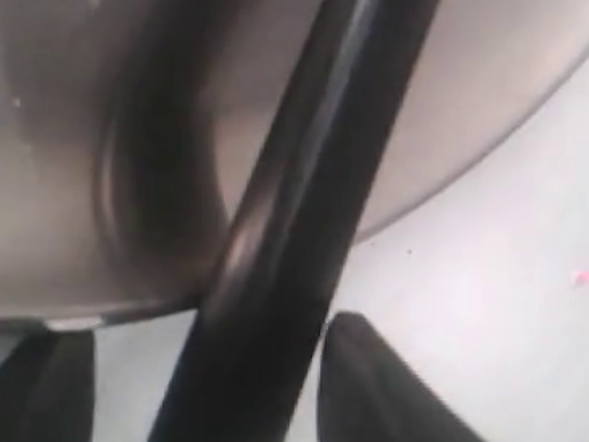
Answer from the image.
1. Give me the depth of the black knife at pixel x=324, y=169. No need to be exact.
Close to 112 mm.
2. Give me the depth of the point at x=53, y=243. No need to be exact.
Close to 109 mm.
3. Give me the depth of the point at x=197, y=381. No need to be exact.
Close to 114 mm.
4. Give me the depth of the point at x=279, y=278. No need to be exact.
Close to 112 mm.
5. Give me the depth of the point at x=433, y=412. No need to be exact.
Close to 91 mm.
